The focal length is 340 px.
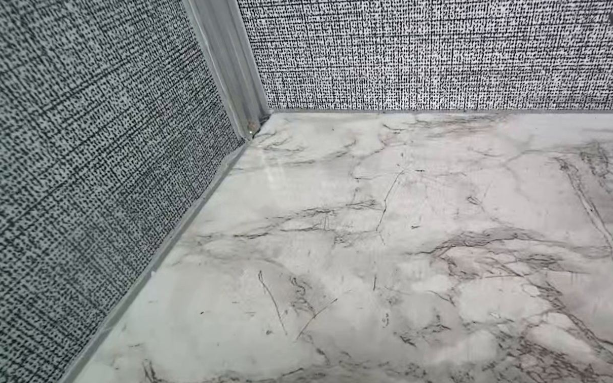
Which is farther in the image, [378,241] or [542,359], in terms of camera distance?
[378,241]

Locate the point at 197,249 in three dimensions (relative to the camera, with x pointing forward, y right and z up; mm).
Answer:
(308, -86, -48)

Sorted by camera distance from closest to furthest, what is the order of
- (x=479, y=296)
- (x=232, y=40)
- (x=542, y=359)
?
(x=542, y=359)
(x=479, y=296)
(x=232, y=40)

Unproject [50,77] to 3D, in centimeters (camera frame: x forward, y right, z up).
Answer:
(32.1, -18.6, 7.7)

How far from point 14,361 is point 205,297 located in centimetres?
14.1

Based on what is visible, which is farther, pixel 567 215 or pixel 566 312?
pixel 567 215

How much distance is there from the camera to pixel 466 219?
258mm

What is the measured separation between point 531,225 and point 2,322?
39.2 cm

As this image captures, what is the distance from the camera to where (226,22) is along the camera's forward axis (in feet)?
1.54

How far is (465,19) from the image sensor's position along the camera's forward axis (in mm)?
384

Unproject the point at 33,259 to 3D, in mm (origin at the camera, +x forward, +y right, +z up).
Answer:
(301, -197, -51)

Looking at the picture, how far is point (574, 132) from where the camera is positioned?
1.016 feet

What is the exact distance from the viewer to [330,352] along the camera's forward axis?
0.20m

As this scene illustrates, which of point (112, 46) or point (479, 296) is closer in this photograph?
point (479, 296)

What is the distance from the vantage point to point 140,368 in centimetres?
23.5

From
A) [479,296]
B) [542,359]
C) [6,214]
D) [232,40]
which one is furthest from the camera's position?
[232,40]

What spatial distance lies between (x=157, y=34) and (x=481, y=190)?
1.180 feet

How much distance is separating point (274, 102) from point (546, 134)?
0.36 metres

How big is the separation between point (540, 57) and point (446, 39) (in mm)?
112

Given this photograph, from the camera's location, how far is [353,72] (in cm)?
46.3

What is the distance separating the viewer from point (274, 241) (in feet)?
0.96

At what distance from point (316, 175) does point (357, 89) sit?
0.17 metres

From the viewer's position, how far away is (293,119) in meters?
0.45
